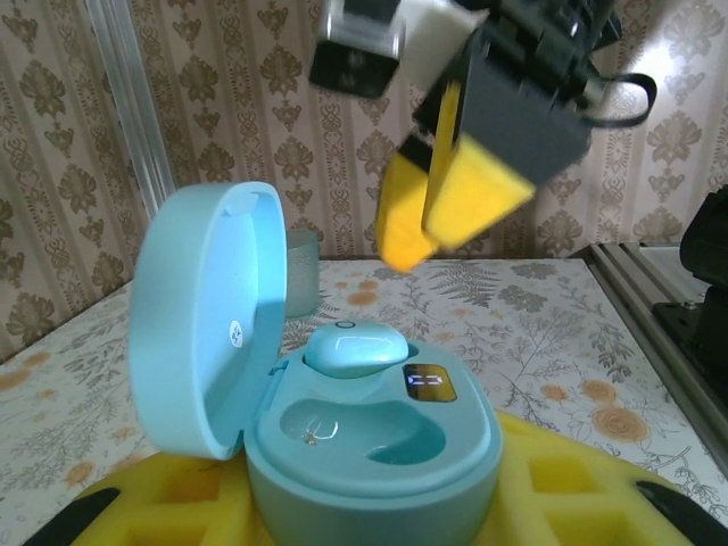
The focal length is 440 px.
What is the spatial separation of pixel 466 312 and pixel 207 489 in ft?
1.617

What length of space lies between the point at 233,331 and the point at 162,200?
2.605ft

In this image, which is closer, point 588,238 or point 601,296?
point 601,296

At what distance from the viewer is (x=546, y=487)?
0.221 feet

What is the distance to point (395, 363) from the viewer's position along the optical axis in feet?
0.282

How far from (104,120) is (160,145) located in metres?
0.093

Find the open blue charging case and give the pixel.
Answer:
[375,455]

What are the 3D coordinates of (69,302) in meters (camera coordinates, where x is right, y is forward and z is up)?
(-0.426, 0.627, -0.040)

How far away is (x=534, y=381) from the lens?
0.407 m

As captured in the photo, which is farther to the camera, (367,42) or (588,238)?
(588,238)

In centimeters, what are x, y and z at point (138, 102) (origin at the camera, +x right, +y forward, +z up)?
(-37.9, 72.4, 28.1)

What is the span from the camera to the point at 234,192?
0.067m

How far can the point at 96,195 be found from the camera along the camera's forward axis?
0.674 m

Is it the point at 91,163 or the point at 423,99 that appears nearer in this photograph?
the point at 423,99

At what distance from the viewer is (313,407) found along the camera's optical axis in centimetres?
7.1

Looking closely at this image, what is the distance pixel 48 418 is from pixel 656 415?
21.37 inches

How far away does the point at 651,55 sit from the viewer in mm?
581

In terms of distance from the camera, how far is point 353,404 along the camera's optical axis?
0.234 feet
